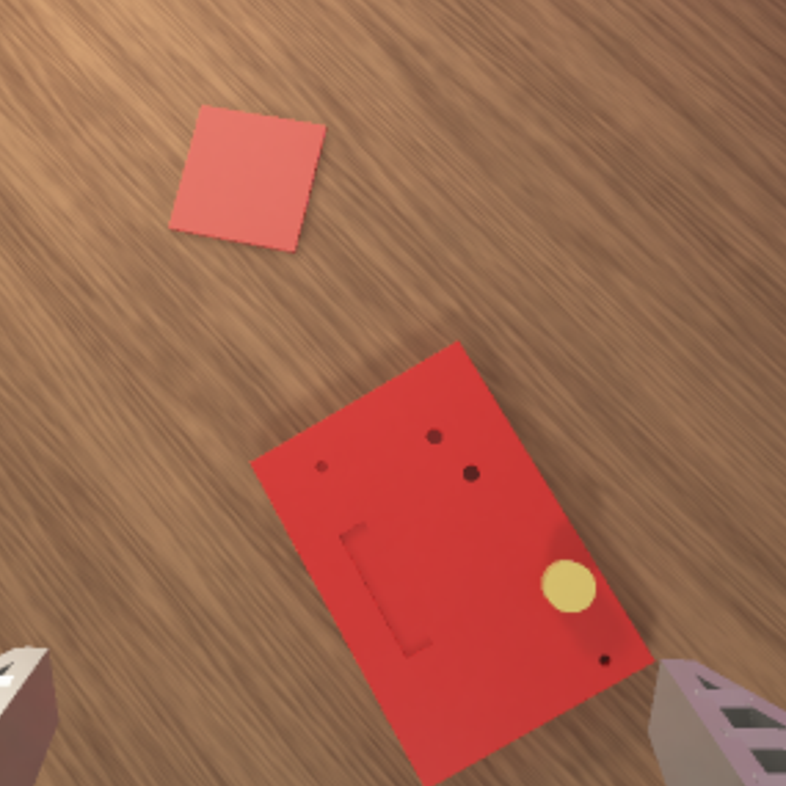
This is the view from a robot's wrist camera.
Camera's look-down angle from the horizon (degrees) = 80 deg
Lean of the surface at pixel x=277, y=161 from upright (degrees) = 90 deg
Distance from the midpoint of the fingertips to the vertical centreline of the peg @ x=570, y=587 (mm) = 73 mm
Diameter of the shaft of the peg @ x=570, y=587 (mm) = 27 mm
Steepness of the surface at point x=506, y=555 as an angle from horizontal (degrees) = 0 deg
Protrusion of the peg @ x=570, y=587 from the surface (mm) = 19 mm
